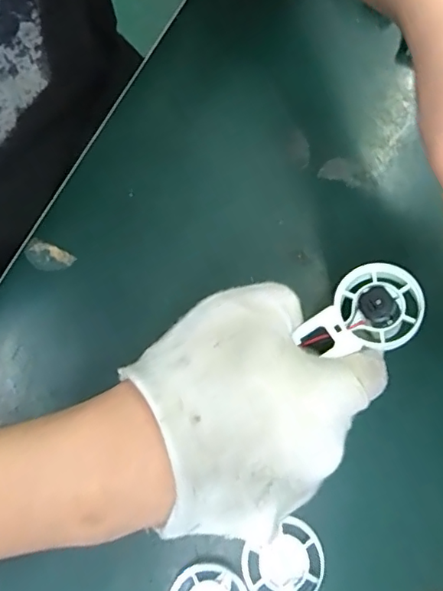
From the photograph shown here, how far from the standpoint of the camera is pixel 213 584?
274 millimetres

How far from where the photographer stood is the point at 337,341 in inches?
9.76

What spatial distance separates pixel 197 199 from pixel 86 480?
0.190 m

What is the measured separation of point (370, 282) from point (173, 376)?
10.9cm

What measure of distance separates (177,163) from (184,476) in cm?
20.5

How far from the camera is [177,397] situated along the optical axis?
0.698 ft

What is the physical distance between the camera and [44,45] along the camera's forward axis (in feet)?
1.154

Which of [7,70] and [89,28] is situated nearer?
[7,70]

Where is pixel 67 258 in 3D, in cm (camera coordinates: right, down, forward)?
(-9.3, -2.3, 32.4)

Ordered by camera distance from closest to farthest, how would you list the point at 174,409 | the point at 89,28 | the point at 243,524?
the point at 174,409 < the point at 243,524 < the point at 89,28

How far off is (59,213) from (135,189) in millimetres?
50

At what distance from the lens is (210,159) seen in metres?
0.345

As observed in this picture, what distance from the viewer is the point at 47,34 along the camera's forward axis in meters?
0.344

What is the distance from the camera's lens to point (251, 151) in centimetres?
34.6

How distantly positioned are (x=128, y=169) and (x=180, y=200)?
3.9 centimetres

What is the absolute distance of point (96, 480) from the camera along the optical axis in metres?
0.209

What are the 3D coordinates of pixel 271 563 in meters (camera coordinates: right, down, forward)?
(0.024, 0.129, 0.275)

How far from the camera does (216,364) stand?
219 mm

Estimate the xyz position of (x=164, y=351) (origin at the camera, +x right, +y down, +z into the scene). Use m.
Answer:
(-0.024, 0.023, 0.226)

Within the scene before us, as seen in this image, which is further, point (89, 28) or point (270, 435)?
point (89, 28)

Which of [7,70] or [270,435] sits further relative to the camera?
[7,70]

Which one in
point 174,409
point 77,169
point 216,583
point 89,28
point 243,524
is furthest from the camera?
point 89,28

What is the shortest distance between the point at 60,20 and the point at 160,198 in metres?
0.142
